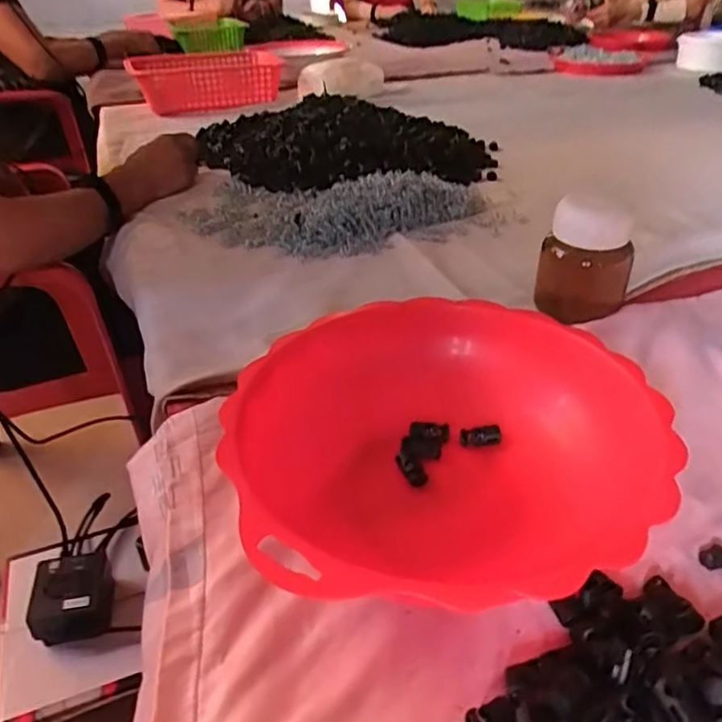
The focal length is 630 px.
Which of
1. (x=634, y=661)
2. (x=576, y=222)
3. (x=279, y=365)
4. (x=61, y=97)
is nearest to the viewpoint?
(x=634, y=661)

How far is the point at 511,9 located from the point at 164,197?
226.1cm

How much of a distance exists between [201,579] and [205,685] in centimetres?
6.1

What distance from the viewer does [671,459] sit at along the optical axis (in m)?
0.32

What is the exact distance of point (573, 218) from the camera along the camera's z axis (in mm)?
516

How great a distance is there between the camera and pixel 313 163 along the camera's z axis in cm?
84.4

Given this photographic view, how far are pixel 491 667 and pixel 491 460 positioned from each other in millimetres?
142

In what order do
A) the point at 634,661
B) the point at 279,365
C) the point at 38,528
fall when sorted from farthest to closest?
the point at 38,528 → the point at 279,365 → the point at 634,661

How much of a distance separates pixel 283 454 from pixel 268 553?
10.4cm

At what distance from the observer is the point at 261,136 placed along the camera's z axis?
90.9cm

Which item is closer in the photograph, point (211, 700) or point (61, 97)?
point (211, 700)

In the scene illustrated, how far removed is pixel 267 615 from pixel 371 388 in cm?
16.5

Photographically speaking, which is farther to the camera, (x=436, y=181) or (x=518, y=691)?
(x=436, y=181)

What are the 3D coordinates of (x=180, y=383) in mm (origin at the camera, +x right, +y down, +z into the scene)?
(-142, 18, 491)

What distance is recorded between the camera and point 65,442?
1040 millimetres

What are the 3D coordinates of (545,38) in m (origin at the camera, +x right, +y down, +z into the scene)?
(0.597, -1.042, 2.027)

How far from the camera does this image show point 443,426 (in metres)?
0.44

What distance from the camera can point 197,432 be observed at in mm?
445

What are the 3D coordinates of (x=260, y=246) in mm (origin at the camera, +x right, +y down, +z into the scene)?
(-110, -125, 685)

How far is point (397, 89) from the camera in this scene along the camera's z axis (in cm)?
130.7

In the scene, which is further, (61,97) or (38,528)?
(61,97)

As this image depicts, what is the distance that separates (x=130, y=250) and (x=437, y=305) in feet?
1.42

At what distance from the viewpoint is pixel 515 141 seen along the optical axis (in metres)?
0.99
